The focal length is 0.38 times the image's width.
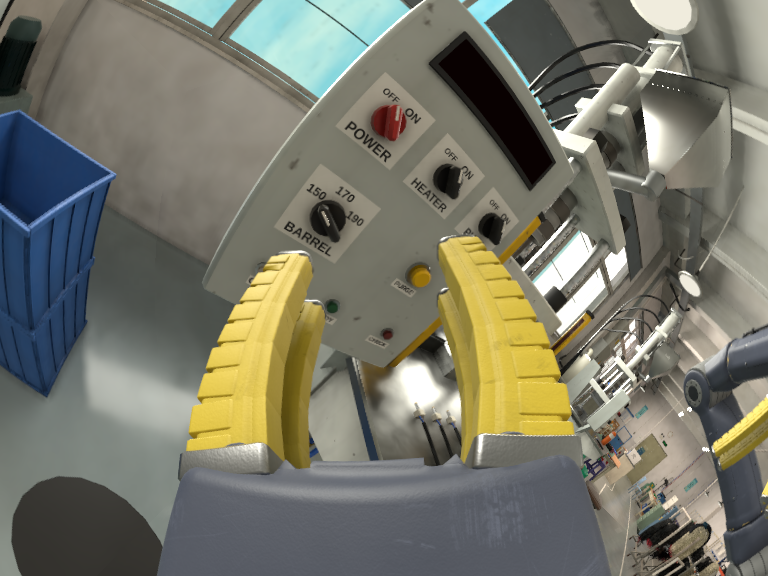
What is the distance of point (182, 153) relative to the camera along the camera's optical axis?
4.237 feet

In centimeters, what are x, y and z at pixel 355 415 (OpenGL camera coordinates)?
(-4.7, -21.2, -45.2)

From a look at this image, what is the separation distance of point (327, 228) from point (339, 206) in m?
0.025

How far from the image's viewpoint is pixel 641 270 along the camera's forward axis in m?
3.335

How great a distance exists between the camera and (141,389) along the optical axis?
84.9cm

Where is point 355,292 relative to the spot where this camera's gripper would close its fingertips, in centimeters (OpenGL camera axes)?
(-2.8, -0.6, -16.9)

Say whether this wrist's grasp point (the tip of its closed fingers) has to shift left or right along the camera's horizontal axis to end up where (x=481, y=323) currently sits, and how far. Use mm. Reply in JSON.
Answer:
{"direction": "right", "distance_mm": 33}

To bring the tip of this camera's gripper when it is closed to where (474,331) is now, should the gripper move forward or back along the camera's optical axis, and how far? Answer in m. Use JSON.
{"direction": "back", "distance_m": 0.063}

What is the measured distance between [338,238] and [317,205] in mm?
35

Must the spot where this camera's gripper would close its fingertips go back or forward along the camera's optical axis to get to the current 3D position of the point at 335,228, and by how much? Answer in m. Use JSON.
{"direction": "forward", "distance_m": 0.095}

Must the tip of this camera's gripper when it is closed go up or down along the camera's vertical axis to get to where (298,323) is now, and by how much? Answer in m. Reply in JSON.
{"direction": "down", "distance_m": 0.019}

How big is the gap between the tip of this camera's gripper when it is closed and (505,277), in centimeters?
6.6

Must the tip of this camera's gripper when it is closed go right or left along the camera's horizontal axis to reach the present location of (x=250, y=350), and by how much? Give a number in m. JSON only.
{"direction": "left", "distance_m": 0.039}

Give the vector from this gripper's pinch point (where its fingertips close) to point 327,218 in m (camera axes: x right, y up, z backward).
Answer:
(-0.043, 0.056, -0.086)

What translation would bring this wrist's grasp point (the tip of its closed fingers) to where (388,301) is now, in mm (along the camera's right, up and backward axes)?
(9, -17, -188)

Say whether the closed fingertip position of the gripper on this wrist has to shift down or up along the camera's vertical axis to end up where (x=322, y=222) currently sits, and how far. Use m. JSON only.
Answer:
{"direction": "up", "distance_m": 0.053}

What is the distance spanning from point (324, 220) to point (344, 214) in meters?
0.025

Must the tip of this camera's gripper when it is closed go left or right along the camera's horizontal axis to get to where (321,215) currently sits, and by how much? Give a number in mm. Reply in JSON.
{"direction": "left", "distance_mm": 48}

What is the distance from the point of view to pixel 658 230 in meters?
2.925

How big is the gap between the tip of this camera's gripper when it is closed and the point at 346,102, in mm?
162
